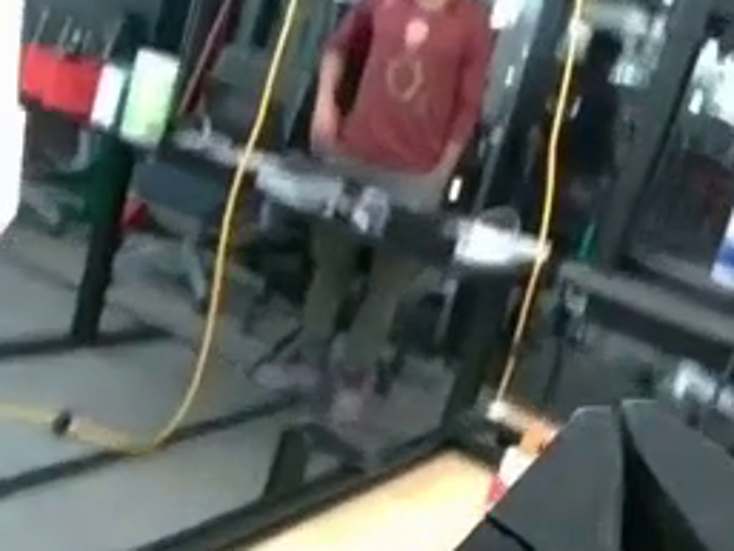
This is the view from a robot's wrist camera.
(1) Estimate the camera's range to the surface at (x=369, y=252). Answer in m.
Solution: 2.75
(2) How far away does the surface at (x=12, y=403) sit from the point where this was shot? Answer in m.
Solution: 2.81
(3) From the camera's point of view, which is nearer: the surface at (x=632, y=332) or the surface at (x=187, y=129)?
Solution: surface at (x=632, y=332)
(4) I'm wondering how far the surface at (x=649, y=321) is from the surface at (x=389, y=127). Answer in m.
Solution: 1.54
